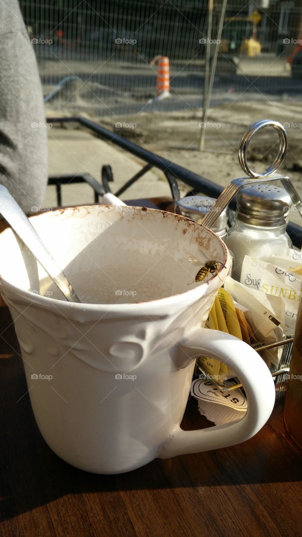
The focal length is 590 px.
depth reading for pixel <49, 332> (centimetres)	29.0
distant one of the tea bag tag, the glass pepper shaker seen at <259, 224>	glass pepper shaker
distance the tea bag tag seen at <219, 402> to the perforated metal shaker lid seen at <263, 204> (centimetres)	15.3
